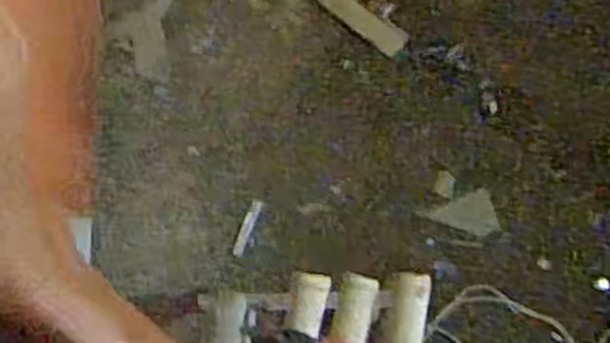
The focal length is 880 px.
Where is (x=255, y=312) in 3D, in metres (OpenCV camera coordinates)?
(-0.072, 0.207, 1.281)

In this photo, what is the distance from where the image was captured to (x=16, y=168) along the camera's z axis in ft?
0.877

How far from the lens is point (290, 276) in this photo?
1.307 metres

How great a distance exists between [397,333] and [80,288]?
0.997 metres

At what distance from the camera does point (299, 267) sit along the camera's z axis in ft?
4.277

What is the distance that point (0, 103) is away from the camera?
9.71 inches

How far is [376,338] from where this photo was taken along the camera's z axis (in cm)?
126.6

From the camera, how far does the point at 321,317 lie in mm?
1274

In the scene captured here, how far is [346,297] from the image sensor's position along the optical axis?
4.214ft

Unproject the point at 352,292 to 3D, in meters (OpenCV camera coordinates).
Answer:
(0.069, 0.177, 1.283)

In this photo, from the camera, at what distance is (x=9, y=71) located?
25.0cm

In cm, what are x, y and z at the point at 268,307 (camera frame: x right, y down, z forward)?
(-5.4, 20.2, 129.3)

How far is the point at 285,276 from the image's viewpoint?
1313mm
